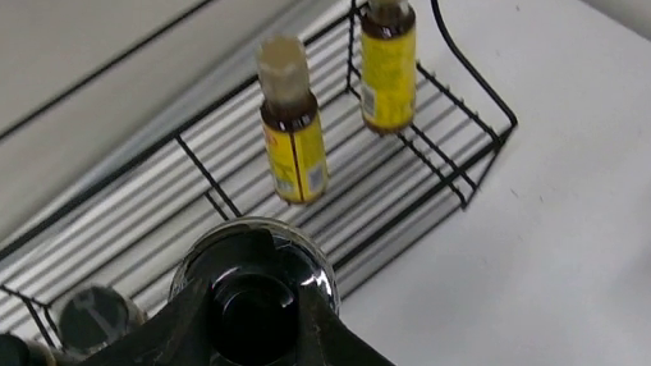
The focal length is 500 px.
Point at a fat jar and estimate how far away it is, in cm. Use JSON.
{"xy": [256, 252], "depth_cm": 15.7}
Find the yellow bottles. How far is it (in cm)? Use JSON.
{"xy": [294, 143], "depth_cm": 32.8}
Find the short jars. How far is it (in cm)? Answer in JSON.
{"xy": [96, 310], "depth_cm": 28.3}
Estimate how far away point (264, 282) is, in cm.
14.4
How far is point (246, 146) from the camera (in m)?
0.60
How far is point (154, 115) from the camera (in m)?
0.63
